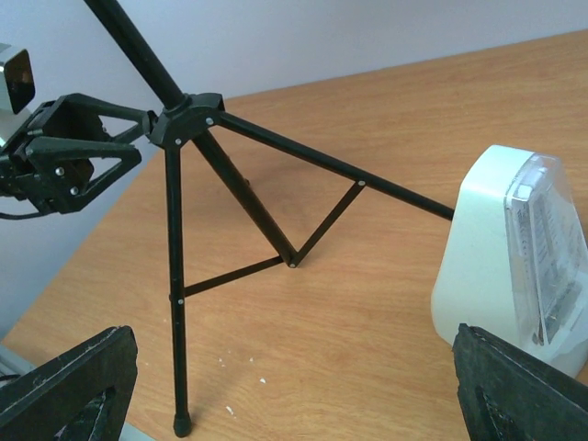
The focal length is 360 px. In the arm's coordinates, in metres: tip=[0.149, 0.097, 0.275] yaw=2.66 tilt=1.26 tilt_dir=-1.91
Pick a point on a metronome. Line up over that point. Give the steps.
Metronome: at (496, 248)
Where the gripper would land: below the picture
Offset right in the picture ≈ 0.078 m
Offset up in the picture ≈ 0.090 m
Picture right, in the arm's axes = (cos(yaw), sin(yaw)) = (cos(2.66), sin(2.66)) = (-0.886, 0.463)
Picture up, in the arm's axes = (-sin(yaw), cos(yaw)) = (-0.463, -0.886)
Move = offset right × picture right + offset up × picture up = 0.078 × (-0.886, 0.463) + 0.090 × (-0.463, -0.886) = (-0.111, -0.044) m
New position = tip + move = (0.149, 0.097) + (-0.111, -0.044) = (0.038, 0.053) m
Distance to move = √((-0.111)² + (-0.044)²) = 0.119 m
Lined up to begin with (within 0.02 m)? 0.119 ≥ 0.02, so no
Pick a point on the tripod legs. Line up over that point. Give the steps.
Tripod legs: at (175, 303)
Where the gripper would land: below the picture
Offset right in the picture ≈ -0.184 m
Offset up in the picture ≈ 0.135 m
Picture right, in the arm's axes = (cos(yaw), sin(yaw)) = (cos(2.66), sin(2.66)) = (-0.886, 0.463)
Picture up, in the arm's axes = (-sin(yaw), cos(yaw)) = (-0.463, -0.886)
Move = offset right × picture right + offset up × picture up = -0.184 × (-0.886, 0.463) + 0.135 × (-0.463, -0.886) = (0.101, -0.205) m
New position = tip + move = (0.149, 0.097) + (0.101, -0.205) = (0.250, -0.108) m
Distance to move = √(0.101² + (-0.205)²) = 0.229 m
Lined up to begin with (within 0.02 m)? 0.229 ≥ 0.02, so no
